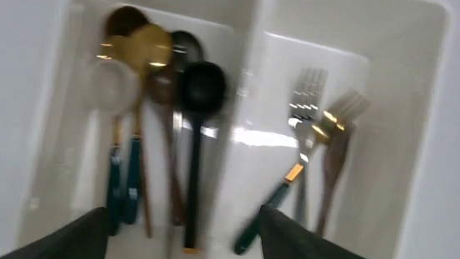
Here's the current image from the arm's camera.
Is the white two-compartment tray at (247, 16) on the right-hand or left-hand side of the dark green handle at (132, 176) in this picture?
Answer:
right
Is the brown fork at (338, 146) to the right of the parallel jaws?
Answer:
yes
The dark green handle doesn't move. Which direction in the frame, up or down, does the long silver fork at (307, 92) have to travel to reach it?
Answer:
down
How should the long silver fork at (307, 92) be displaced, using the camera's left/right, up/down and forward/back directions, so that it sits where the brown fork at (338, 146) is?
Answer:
right: 3.0 cm, down: 5.3 cm, back: 0.3 cm
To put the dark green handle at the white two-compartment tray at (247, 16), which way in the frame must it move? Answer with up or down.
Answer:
up
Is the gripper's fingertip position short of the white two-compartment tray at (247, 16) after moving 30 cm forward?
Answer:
no
